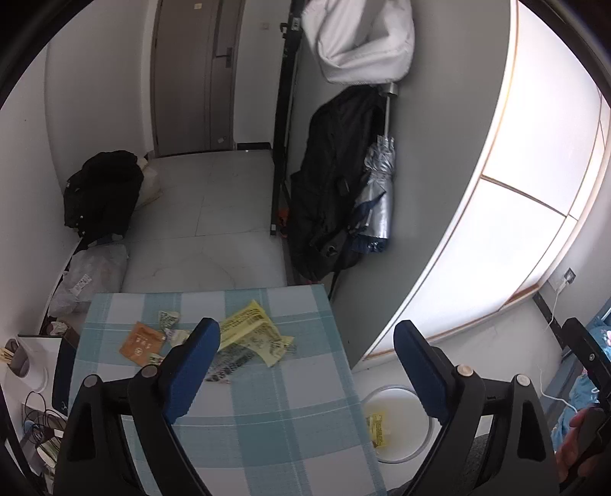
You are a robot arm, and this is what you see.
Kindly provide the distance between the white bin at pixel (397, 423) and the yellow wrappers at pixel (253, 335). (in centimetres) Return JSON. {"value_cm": 56.6}
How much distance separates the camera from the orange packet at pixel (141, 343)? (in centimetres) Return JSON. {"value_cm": 27.7}
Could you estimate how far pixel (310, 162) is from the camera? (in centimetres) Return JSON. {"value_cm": 41.8}
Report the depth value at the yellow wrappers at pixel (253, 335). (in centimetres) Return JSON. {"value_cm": 30.5}
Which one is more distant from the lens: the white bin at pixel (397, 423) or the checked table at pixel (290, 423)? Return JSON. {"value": "white bin"}
